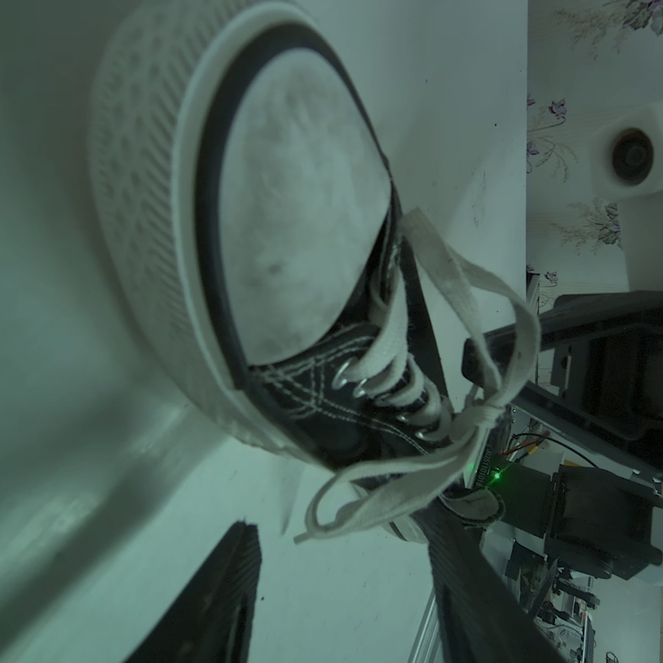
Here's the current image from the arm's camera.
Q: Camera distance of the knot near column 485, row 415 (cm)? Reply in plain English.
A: Looking through the camera, the knot near column 485, row 415 is about 12.9 cm away.
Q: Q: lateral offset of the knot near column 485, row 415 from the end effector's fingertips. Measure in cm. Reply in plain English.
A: Measured left/right from the fingertips, the knot near column 485, row 415 sits 4.8 cm to the right.
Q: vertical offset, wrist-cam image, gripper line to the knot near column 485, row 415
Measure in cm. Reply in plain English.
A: In the end effector frame, the vertical misalignment between the approach axis and the knot near column 485, row 415 is 0.4 cm up.
